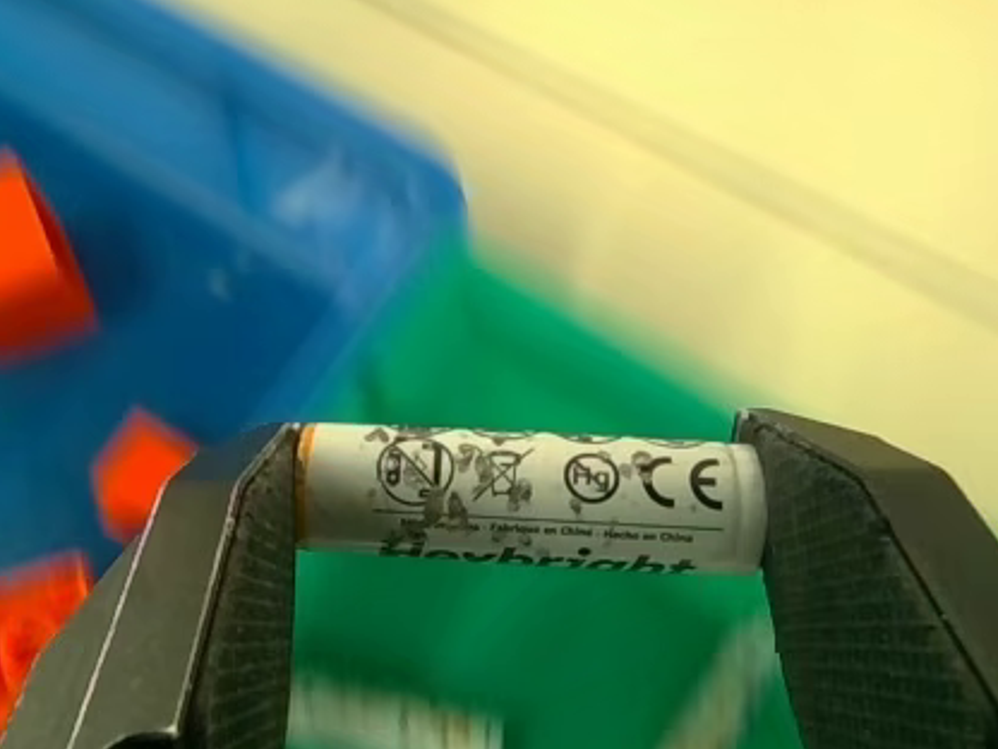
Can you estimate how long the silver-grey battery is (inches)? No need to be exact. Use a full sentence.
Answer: The length of the silver-grey battery is about 2 inches.
